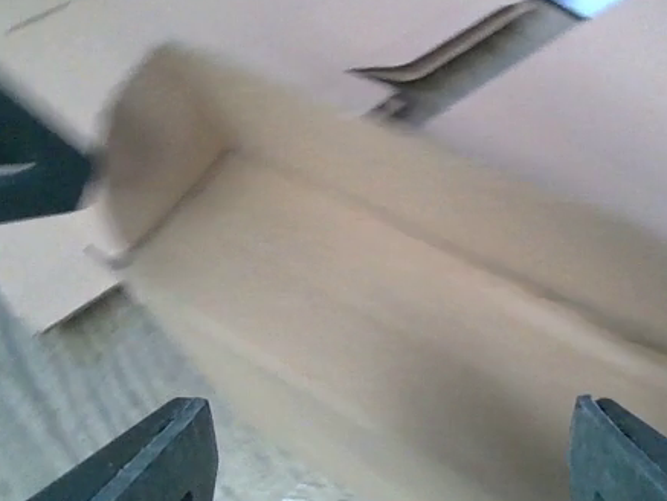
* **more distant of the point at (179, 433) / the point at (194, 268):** the point at (194, 268)
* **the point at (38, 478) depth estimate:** 13.4 inches
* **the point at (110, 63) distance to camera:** 20.2 inches
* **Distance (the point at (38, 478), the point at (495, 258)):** 11.4 inches
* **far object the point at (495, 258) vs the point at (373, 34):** the point at (373, 34)
